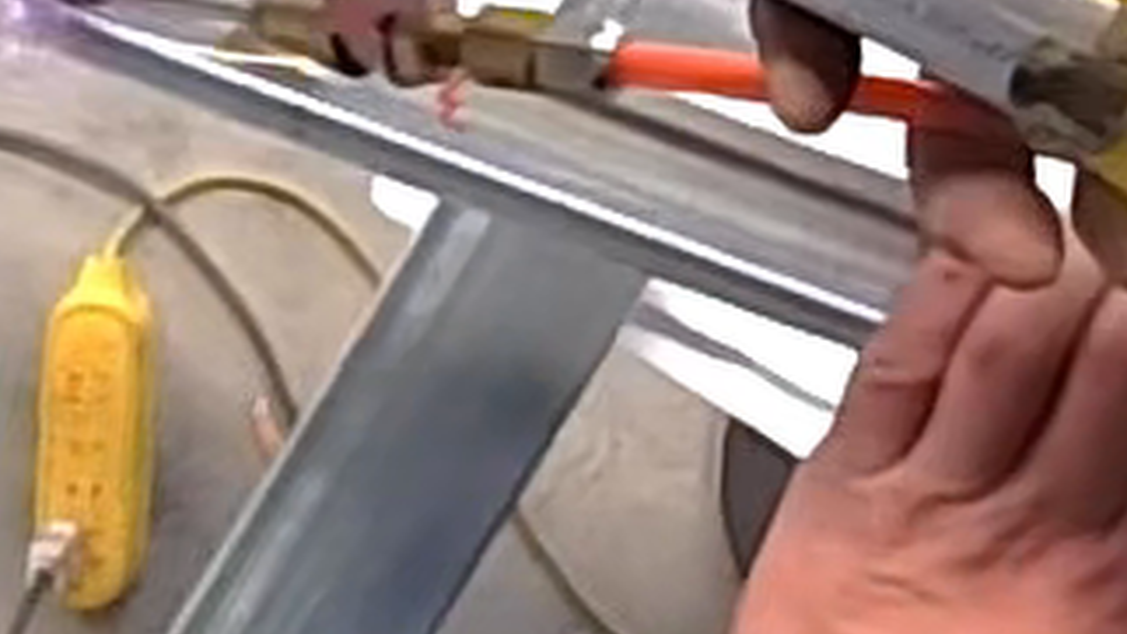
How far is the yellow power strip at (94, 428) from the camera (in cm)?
126.5
